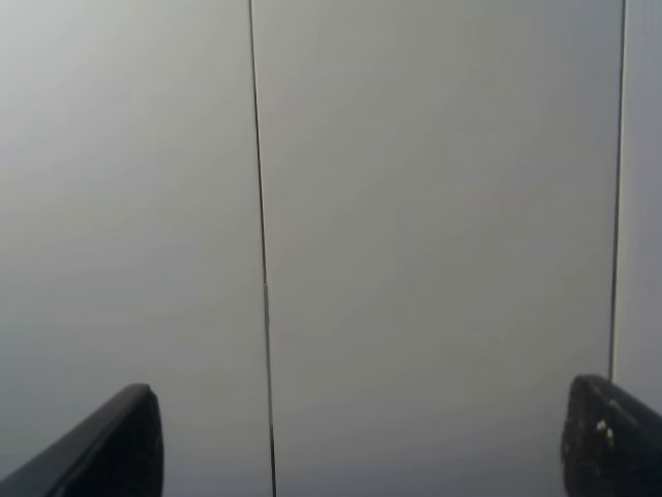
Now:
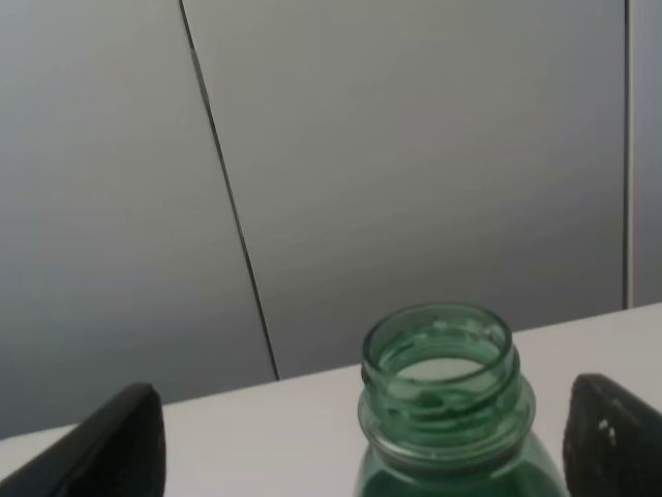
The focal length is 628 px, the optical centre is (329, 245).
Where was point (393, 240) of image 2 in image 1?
[400, 456]
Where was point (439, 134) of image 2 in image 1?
[449, 373]
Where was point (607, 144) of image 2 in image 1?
hidden
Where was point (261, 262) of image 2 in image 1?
[283, 457]
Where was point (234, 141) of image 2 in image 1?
[281, 353]
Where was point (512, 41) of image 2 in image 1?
[516, 312]
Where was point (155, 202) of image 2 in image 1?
[207, 393]
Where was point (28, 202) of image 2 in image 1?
[104, 378]
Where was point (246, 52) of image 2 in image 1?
[305, 288]
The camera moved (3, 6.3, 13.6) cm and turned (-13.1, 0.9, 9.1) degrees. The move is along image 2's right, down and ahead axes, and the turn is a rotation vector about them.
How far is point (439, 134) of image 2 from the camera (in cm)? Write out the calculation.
In image 1: (449, 373)
Lens distortion: small
Without the rotation = (449, 373) rotated by (13.1, -0.9, -9.1) degrees = (444, 209)
Shift in y = 209 - 134 = 75 px
Pixels from centre = 209 - 245 = -36 px
Depth = (focal length · move down - pixels from centre · move ahead) / shift = (628 · 6.3 - (-36) · 13.6) / 75 = (3956.4 - (-489.6)) / 75 = 4446 / 75 = 59.3 cm
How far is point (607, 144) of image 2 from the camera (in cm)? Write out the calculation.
In image 1: hidden, so can't triangulate
Depth ≈ 61.9 cm
